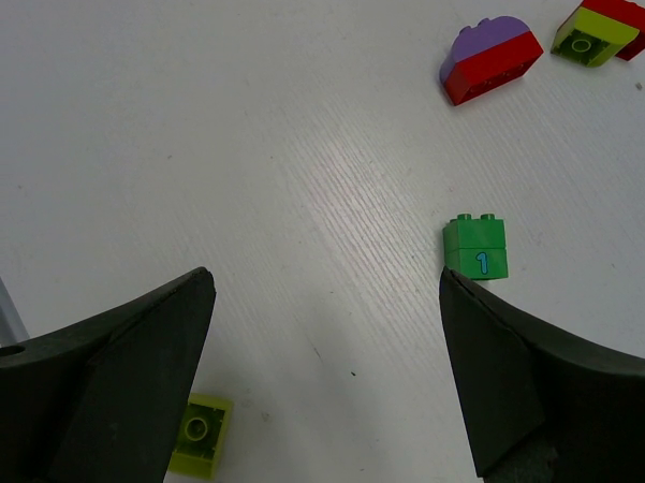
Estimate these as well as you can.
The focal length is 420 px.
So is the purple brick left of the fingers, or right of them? Right
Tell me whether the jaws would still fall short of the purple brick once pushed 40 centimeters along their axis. No
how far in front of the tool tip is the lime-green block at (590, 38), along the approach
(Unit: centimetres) 22.9 centimeters
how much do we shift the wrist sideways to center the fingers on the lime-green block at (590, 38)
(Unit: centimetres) 19.0 centimeters right
